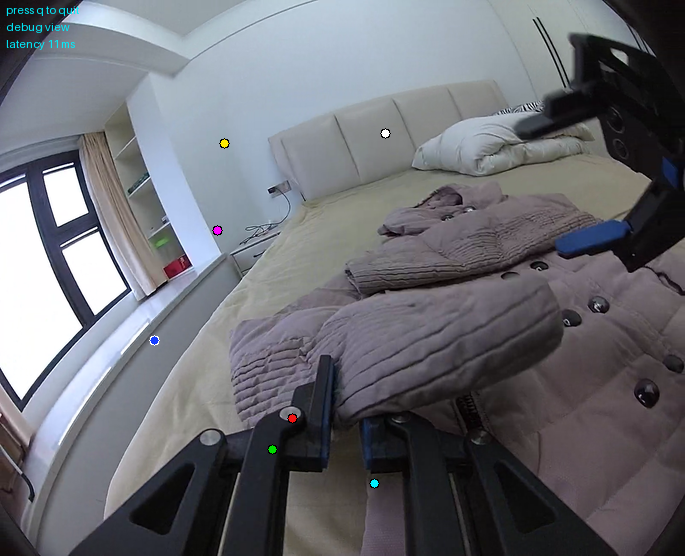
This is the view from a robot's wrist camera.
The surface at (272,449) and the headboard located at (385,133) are 77.2 inches apart.
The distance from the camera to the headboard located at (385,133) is 62.6 inches.
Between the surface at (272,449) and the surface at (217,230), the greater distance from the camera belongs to the surface at (217,230).
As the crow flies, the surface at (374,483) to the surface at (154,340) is 58.1 inches.
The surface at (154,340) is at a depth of 46.0 inches.
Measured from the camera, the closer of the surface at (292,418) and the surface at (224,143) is the surface at (292,418).
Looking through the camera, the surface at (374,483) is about 5.6 inches away.
